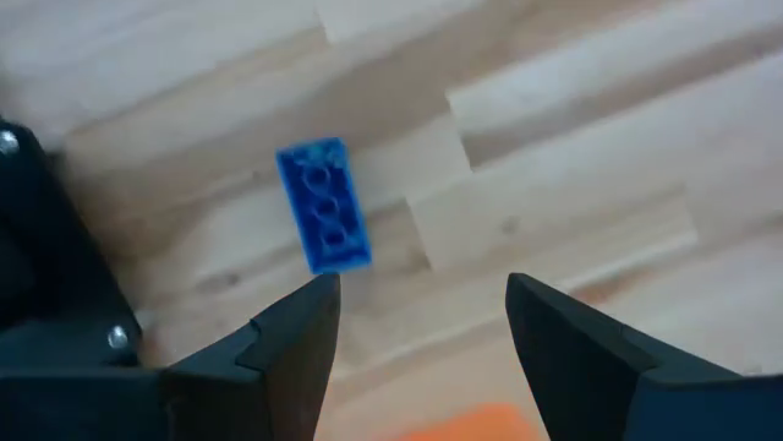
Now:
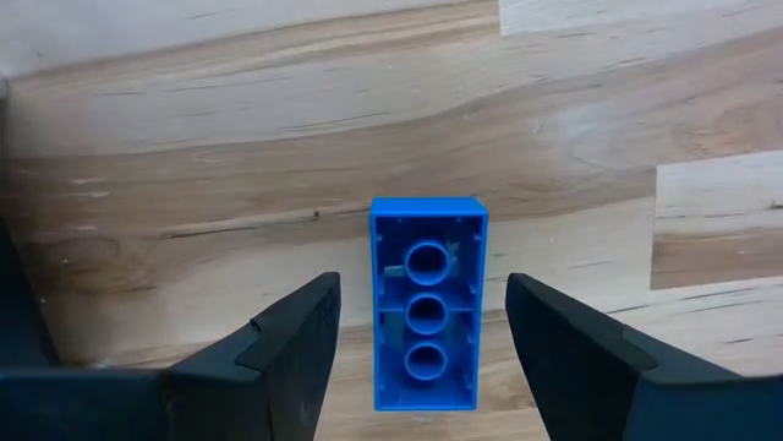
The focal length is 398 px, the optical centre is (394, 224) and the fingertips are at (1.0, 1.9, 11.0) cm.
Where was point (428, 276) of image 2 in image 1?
[320, 187]
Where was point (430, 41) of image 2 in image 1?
[291, 59]
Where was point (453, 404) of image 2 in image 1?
[356, 263]
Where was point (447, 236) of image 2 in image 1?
[323, 160]
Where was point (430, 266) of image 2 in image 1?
[319, 180]
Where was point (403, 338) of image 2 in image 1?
[317, 230]
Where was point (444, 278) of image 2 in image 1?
[329, 185]
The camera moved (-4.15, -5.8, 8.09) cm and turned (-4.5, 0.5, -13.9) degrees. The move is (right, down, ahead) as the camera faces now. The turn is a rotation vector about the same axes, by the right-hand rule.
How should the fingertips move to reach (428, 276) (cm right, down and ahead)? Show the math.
In image 1: (320, 187)
Lens distortion: small
Without the rotation = (320, 187) rotated by (4.5, -0.5, 13.9) degrees = (331, 138)
Parallax in y = 138 − 276 = -138 px
Pixels from centre = 138 − 224 = -86 px
Depth = (focal length × move down − pixels from centre × move ahead) ÷ parallax = (398 × (-5.8) − (-86) × 8.09) ÷ (-138) = (-2308.4 − (-695.74)) ÷ (-138) = -1612.66 ÷ (-138) = 11.7 cm
Right of the camera = (x − centre x) × depth ÷ focal length = (428 − 394) × 11.7 ÷ 398 = 1.0 cm
Down from the camera = (y − centre y) × depth ÷ focal length = (276 − 224) × 11.7 ÷ 398 = 1.5 cm
From the fingertips = (right, down, depth) − fingertips = (1.0, 1.5, 11.7) − (1.0, 1.9, 11.0) = (0.0, -0.4, 0.7) cm
Would the fingertips close on that exact spot? maybe
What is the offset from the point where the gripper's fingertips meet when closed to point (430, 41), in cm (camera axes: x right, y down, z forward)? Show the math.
In image 1: (291, 59)
Lens distortion: small
Without the rotation = (291, 59) rotated by (4.5, -0.5, 13.9) degrees = (332, -1)
Parallax in x = 332 − 430 = -98 px
Pixels from centre = 332 − 394 = -62 px
Depth = (focal length × move right − pixels from centre × move ahead) ÷ parallax = (398 × (-4.15) − (-62) × 8.09) ÷ (-98) = (-1651.7 − (-501.58)) ÷ (-98) = -1150.12 ÷ (-98) = 11.7 cm
Right of the camera = (x − centre x) × depth ÷ focal length = (430 − 394) × 11.7 ÷ 398 = 1.1 cm
Down from the camera = (y − centre y) × depth ÷ focal length = (41 − 224) × 11.7 ÷ 398 = -5.4 cm
From the fingertips = (right, down, depth) − fingertips = (1.1, -5.4, 11.7) − (1.0, 1.9, 11.0) = (0.1, -7.3, 0.7) cm
Would the fingertips close on that exact spot? no
